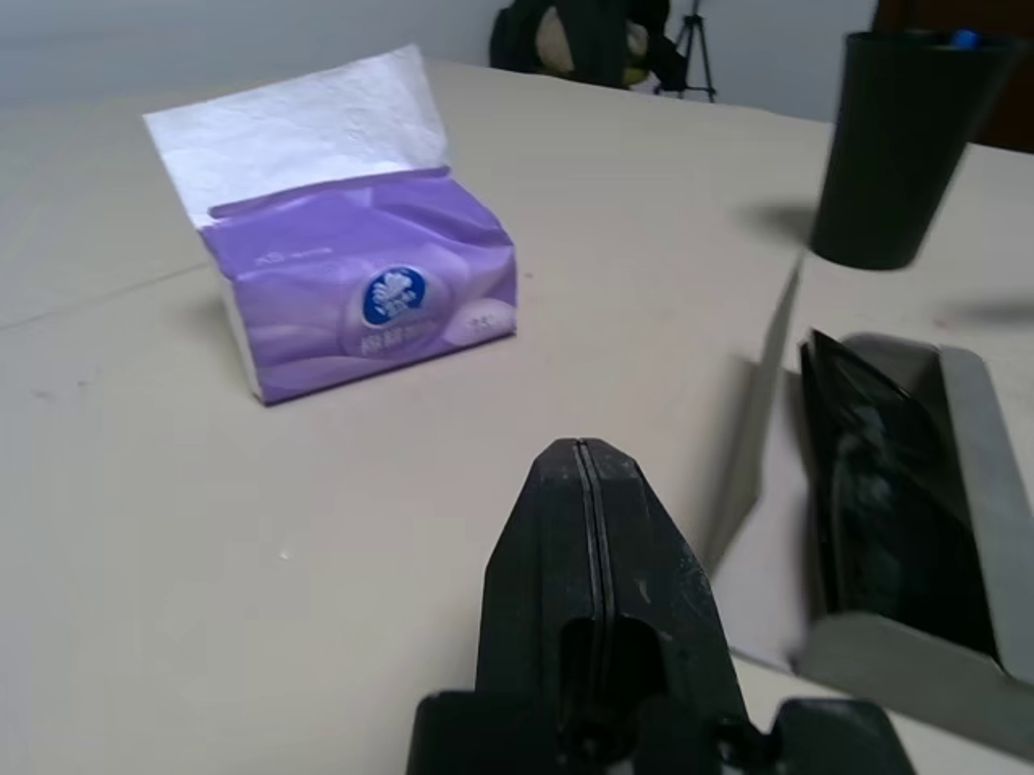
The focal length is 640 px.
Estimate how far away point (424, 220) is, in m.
0.269
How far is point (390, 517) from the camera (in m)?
0.206
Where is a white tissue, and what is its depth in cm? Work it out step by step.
Location: (357, 120)
Opposite edges: (170, 172), (433, 103)
Size in pixels = √((433 - 170)² + (172 - 103)²) = 272 px
Physical size ≈ 11.1 cm
Depth = focal length · physical size / size in pixels = 640 · 11.1 / 272 = 26.1 cm
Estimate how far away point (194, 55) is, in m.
1.158
